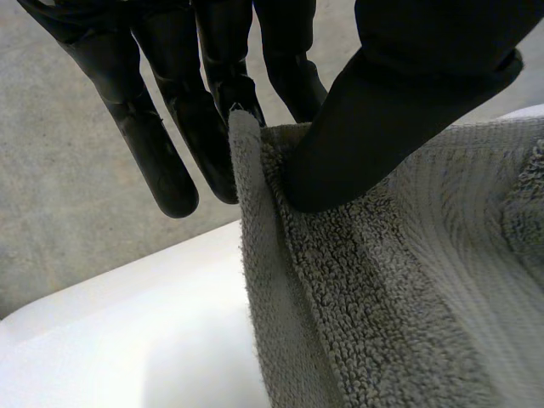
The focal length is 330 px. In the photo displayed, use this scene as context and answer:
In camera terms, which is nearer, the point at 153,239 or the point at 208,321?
the point at 208,321

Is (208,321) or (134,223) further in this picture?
(134,223)

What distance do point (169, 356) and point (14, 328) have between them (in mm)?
316

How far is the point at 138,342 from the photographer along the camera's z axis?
32.6 cm

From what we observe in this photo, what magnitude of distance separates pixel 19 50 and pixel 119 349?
1.514ft

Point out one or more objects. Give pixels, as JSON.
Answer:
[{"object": "towel", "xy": [400, 298]}]

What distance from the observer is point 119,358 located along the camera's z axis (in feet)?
1.014

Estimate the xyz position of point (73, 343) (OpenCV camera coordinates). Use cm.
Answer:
(-21.8, 15.0, 36.2)

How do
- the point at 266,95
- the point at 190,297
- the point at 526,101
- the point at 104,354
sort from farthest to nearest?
the point at 526,101, the point at 266,95, the point at 190,297, the point at 104,354

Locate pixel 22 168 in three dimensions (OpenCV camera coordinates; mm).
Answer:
(-388, -59, 512)

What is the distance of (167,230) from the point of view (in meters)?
0.599

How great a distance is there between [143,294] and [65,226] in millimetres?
221

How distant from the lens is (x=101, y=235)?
56.4 cm

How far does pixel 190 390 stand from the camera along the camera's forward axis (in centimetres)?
24.5

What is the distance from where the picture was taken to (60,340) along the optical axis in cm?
37.9

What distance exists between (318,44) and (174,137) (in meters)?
0.326

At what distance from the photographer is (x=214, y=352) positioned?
28.0cm

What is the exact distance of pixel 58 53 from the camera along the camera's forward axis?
502 millimetres
